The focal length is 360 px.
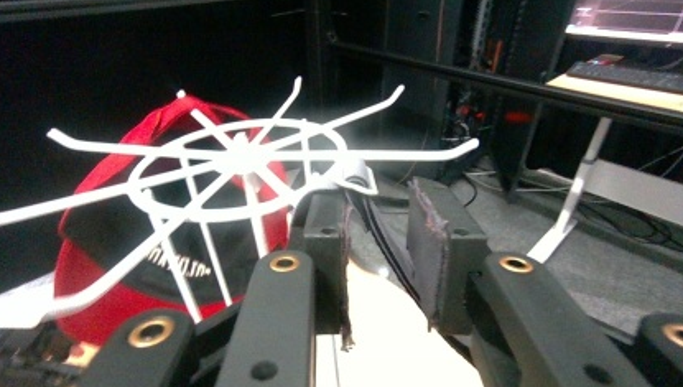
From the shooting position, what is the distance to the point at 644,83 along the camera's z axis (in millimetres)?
1020

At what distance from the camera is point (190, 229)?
378mm

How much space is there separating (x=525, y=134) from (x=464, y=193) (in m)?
0.508

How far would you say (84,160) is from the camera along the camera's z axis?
1007 mm

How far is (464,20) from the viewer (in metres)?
1.726

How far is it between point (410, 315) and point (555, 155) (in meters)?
1.769

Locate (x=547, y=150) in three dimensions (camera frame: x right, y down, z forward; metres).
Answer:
(1.133, -0.235, 1.953)

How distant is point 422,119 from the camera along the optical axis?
1589 mm

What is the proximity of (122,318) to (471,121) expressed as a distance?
6.078ft

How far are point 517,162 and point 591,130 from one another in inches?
22.11

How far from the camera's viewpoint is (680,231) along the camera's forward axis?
160.4 cm

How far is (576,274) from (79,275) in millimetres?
1616

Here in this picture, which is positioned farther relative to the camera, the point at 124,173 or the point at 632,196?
the point at 632,196

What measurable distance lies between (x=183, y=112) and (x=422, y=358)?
17.66 inches

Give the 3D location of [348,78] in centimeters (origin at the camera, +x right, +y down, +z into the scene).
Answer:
(3.0, -51.6, 160.1)

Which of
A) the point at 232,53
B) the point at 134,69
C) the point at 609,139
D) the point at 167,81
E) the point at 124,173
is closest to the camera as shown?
the point at 124,173

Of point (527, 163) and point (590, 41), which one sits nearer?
point (590, 41)

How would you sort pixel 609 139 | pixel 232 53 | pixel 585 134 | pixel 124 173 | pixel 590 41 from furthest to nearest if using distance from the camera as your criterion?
1. pixel 585 134
2. pixel 609 139
3. pixel 590 41
4. pixel 232 53
5. pixel 124 173

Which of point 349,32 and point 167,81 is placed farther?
point 349,32

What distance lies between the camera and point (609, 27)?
1154 mm

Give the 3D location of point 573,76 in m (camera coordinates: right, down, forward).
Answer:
(0.730, -0.368, 1.111)

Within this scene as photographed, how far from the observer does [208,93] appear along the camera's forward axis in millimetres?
1197

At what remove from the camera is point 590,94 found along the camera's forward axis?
84.9 centimetres
